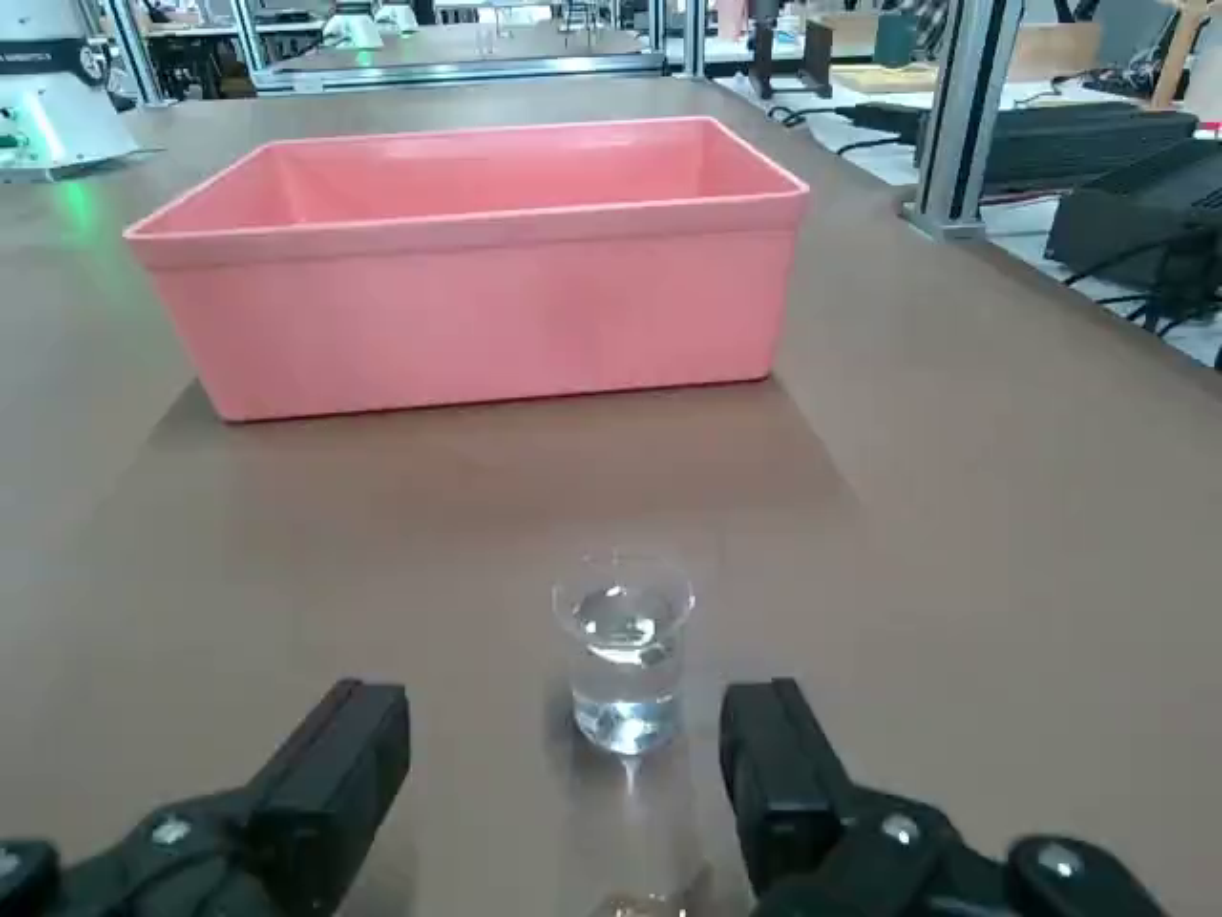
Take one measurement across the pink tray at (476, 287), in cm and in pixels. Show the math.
Actual span ≈ 30.1 cm
Edge pixels: (157, 290), (795, 238)
Apparent span = √((795 - 157)² + (290 - 238)²) = 640 px
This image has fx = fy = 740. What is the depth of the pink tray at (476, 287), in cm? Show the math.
Depth = focal length × actual span / apparent span = 740 × 30.1 / 640 = 34.8 cm
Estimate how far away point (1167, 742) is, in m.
0.213
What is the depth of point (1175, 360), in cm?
41.6
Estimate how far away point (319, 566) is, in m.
0.291
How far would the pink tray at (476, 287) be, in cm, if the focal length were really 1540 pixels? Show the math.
Depth = focal length × actual span / apparent span = 1540 × 30.1 / 640 = 72.4 cm
